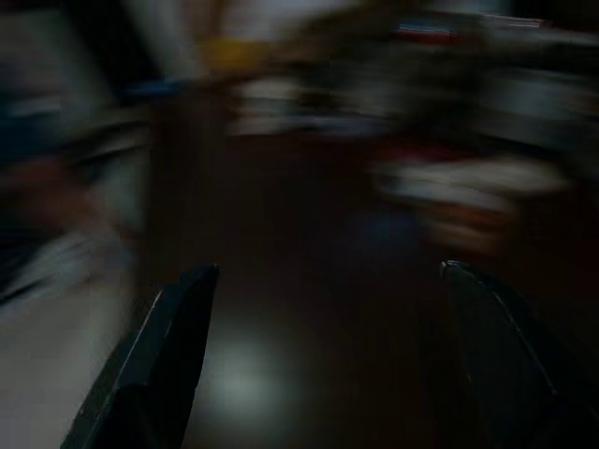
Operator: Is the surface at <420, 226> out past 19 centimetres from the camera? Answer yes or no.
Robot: yes
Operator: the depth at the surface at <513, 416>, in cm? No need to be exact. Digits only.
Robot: 7
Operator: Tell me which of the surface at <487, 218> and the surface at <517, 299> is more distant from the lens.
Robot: surface at <487, 218>
